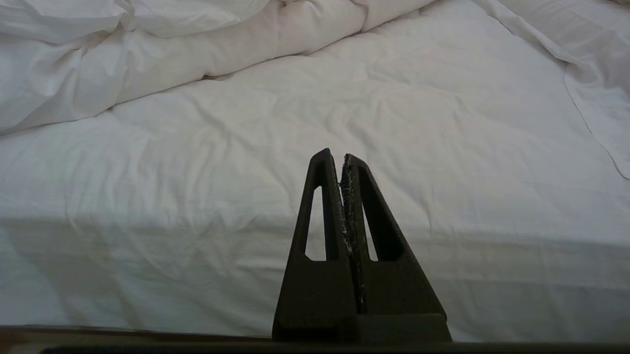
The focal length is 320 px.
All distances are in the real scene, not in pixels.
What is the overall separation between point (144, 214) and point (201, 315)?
17.2 cm

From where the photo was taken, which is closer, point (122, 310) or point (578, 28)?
point (122, 310)

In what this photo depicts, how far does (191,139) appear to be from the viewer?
1.425 feet

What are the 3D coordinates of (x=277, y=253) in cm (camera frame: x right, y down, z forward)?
(-4.4, 8.7, 37.2)

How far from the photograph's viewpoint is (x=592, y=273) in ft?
1.10

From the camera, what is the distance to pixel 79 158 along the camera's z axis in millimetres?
419

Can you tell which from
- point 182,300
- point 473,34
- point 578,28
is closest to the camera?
point 182,300

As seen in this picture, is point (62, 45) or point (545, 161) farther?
point (62, 45)

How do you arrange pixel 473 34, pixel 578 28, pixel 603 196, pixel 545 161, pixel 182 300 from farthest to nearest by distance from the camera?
pixel 473 34 > pixel 578 28 > pixel 182 300 > pixel 545 161 > pixel 603 196

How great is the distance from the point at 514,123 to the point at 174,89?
0.53 meters

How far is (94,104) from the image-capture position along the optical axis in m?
0.48

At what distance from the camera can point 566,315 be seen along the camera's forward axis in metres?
0.36

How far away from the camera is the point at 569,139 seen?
41.1 centimetres

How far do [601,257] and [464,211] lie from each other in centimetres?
14.3

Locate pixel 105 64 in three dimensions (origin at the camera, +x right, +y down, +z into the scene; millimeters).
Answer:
(-315, -171, 475)

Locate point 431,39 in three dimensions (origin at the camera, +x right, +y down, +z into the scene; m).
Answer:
(0.256, -0.309, 0.700)

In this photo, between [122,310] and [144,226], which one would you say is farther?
[122,310]

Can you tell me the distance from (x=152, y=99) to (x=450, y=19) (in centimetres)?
70.8

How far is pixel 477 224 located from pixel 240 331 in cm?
35.1

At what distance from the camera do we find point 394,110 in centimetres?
47.1

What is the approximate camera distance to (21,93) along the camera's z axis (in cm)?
41.6

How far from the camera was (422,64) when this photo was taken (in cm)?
60.1

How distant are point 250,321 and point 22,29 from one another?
1.648 feet
